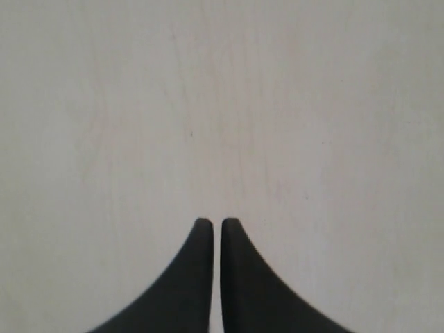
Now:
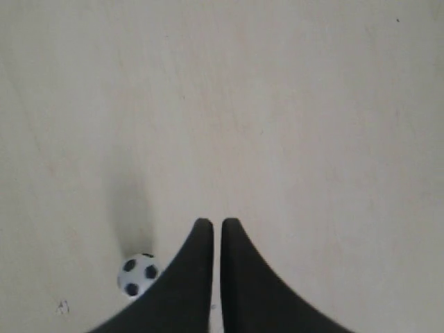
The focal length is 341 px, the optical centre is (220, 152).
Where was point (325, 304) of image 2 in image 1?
out of view
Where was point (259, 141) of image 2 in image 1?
[296, 205]
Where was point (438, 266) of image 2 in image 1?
out of view
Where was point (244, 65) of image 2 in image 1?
[288, 88]
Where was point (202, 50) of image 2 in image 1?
[221, 59]
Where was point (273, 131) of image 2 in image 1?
[320, 193]
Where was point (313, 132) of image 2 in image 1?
[384, 201]
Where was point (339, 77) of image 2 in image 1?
[441, 119]
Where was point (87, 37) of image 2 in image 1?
[37, 23]
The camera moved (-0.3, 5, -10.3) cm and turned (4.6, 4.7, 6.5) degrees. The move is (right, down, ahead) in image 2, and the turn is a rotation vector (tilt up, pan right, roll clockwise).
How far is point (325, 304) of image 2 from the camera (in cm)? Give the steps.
Same point in image 1: out of view, so can't triangulate
Depth ≈ 32.2 cm
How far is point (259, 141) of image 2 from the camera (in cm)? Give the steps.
Same point in image 1: (296, 205)
Lens distortion: small
Corrected for the turn = (296, 205) rotated by (-4.6, -4.7, -6.5) degrees = (275, 225)
Disparity in y = 225 − 141 = 84 px
Pixels from centre = 225 − 152 = 73 px
Depth = (focal length × move down − pixels from centre × move ahead) ÷ disparity = (341 × 5 − 73 × (-10.3)) ÷ 84 = (1705 − (-751.9)) ÷ 84 = 2456.9 ÷ 84 = 29.2 cm
